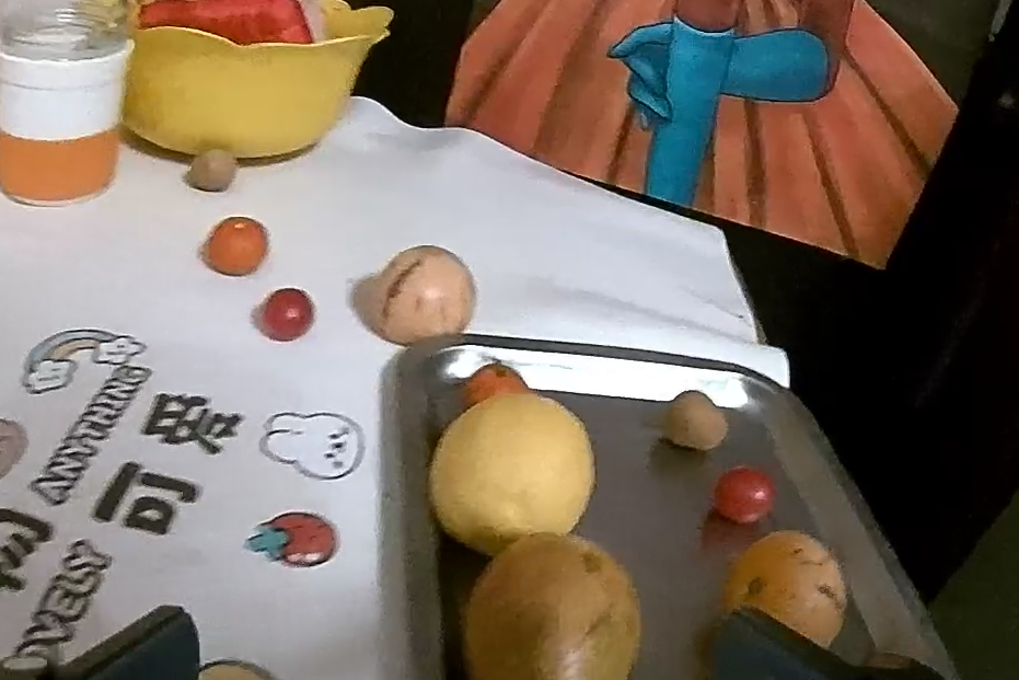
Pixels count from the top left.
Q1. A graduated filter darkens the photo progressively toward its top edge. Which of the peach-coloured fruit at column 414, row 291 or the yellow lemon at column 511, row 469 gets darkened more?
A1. the peach-coloured fruit

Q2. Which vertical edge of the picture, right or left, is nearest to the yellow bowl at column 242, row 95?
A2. left

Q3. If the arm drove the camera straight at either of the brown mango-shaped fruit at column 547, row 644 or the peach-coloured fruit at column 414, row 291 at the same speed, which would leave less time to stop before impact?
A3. the brown mango-shaped fruit

